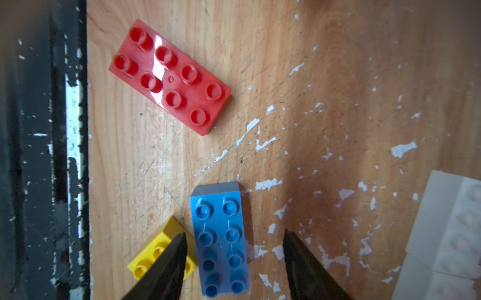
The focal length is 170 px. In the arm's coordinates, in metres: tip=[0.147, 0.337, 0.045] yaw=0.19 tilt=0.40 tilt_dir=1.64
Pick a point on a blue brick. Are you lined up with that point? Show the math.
Blue brick: pixel (221, 241)
Spot straight below the gripper: (236, 232)
Offset right in the image ≈ -0.009 m
Offset up in the image ≈ -0.006 m
Image right, in the arm's axes = (cos(yaw), sin(yaw)) = (cos(0.19), sin(0.19)) = (0.982, 0.189)
Image up, in the arm's axes = (-sin(yaw), cos(yaw)) = (-0.189, 0.982)
Move = offset right × image right + offset up × image up = -0.009 × (0.982, 0.189) + (-0.006) × (-0.189, 0.982) = (-0.008, -0.008) m
Goal = tip + move = (0.147, 0.337) + (-0.008, -0.008) = (0.139, 0.329) m
Length of the move = √((-0.008)² + (-0.008)²) = 0.011 m
Lined up (within 0.02 m)? 0.011 < 0.02, so yes
